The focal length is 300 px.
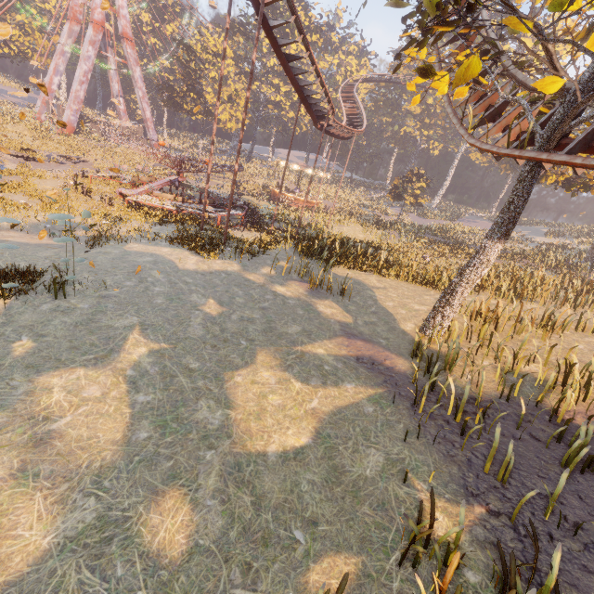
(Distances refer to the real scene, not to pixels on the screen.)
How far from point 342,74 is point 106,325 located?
9507cm

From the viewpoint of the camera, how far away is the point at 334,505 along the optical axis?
511cm

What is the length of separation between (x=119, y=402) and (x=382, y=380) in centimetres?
651

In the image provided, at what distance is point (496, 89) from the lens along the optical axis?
1118 cm

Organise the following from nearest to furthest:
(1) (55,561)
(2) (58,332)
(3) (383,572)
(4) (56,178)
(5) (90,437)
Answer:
1. (1) (55,561)
2. (3) (383,572)
3. (5) (90,437)
4. (2) (58,332)
5. (4) (56,178)

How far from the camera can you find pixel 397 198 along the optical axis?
42.0 m

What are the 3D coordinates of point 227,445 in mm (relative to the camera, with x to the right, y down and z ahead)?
(-1316, 2835, 5652)

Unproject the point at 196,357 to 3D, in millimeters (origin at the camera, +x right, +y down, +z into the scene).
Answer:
(-2575, 1554, 7594)

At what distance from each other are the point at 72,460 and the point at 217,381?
2926 mm

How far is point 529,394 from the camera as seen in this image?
824 cm

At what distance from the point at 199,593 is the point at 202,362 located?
4.45 metres

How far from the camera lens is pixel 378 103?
61656 millimetres

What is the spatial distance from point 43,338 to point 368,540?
7.87 m

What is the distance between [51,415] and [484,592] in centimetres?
740

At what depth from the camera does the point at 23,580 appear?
3473 mm

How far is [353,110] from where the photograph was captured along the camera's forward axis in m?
33.8

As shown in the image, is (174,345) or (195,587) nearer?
(195,587)

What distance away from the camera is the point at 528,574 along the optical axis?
14.3ft

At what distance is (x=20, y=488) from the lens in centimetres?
424

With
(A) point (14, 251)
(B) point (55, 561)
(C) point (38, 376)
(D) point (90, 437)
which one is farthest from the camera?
(A) point (14, 251)

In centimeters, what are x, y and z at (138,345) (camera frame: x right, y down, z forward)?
(-397, 122, 745)

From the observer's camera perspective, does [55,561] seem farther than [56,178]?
No

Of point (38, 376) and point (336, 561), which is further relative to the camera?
point (38, 376)
